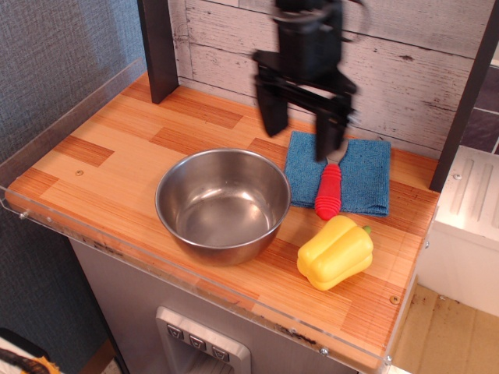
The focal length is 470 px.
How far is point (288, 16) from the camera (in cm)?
32.6
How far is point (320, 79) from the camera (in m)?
0.347
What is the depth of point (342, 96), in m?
0.339
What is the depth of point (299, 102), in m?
0.374
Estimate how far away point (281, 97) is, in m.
0.388
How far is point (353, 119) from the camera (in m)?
0.350
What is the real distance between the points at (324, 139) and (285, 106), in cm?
6.9
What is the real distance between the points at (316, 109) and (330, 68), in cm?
3.6
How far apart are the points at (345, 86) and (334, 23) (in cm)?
4.8
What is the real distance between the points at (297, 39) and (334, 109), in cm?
5.6
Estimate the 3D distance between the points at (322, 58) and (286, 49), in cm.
2.8
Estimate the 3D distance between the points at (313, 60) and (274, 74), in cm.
5.3
